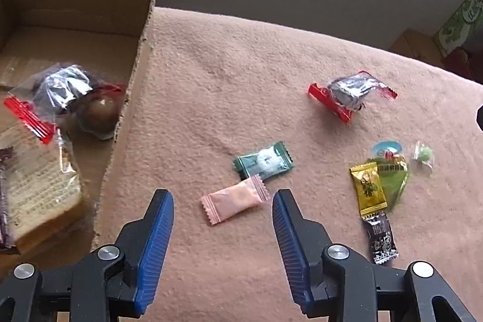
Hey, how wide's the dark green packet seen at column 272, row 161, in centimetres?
Approximately 2.3 cm
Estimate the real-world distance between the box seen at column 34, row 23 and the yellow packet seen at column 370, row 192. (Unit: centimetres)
Approximately 36.2 cm
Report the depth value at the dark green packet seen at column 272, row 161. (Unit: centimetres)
Approximately 23.0 cm
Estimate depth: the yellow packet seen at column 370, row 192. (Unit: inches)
Approximately 9.0 in
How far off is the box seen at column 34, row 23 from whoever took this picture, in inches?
Approximately 9.6 in
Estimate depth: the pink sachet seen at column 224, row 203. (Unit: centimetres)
Approximately 20.7 cm
